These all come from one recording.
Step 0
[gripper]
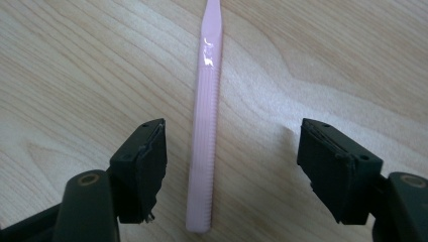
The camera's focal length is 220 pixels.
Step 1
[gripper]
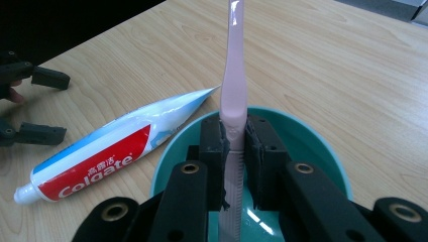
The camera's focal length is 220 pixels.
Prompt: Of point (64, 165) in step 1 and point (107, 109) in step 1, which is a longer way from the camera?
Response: Point (107, 109) in step 1.

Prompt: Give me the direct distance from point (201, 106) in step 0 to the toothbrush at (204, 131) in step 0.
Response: 1.4 cm.

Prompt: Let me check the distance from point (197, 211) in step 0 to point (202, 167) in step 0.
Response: 2.3 cm.

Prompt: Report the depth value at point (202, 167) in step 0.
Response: 11.8 cm.

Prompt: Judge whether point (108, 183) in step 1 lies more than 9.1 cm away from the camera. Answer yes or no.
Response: Yes.

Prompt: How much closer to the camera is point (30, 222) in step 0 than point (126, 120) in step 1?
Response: 15.0 cm.

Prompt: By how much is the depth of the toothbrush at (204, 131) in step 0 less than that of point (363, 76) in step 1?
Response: 13.1 cm.

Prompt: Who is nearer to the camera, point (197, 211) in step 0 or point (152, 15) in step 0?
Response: Point (197, 211) in step 0.

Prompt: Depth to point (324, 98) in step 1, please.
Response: 24.1 cm.

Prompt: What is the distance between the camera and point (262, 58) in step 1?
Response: 29.1 cm.

